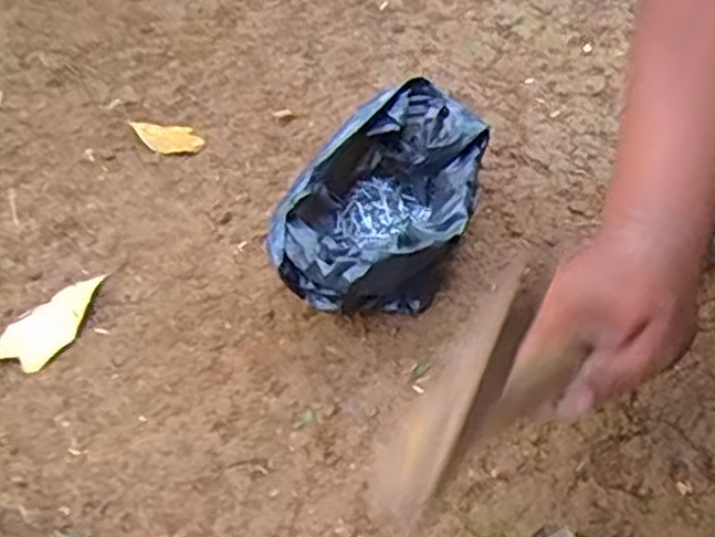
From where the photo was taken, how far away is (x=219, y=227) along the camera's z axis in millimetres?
653

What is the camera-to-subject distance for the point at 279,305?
0.583 meters

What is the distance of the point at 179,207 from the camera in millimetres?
672

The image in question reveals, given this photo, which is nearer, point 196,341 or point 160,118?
point 196,341

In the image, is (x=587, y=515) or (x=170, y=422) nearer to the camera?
(x=587, y=515)

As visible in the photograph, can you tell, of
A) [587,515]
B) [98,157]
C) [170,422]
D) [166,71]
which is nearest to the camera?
[587,515]

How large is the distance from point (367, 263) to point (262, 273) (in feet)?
0.448

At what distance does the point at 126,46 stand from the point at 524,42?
16.57 inches

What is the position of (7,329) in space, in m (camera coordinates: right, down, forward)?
(-0.248, 0.044, 0.583)

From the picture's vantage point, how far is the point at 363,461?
485 mm

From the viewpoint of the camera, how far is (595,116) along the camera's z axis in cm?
71.5

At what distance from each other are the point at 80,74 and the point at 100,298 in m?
0.318

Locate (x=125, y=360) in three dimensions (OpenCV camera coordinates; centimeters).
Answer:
(-16.0, 6.4, 56.4)

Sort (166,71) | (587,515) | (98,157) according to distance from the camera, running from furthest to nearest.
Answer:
(166,71) > (98,157) > (587,515)

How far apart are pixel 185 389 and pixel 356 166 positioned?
0.722ft

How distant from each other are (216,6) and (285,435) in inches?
22.76

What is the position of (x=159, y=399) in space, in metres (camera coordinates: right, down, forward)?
(-0.131, 0.087, 0.538)

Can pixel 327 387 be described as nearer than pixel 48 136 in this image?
Yes

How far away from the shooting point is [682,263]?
38.2 centimetres

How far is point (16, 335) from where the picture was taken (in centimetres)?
58.1

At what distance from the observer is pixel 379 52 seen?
2.689 ft

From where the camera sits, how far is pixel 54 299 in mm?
599
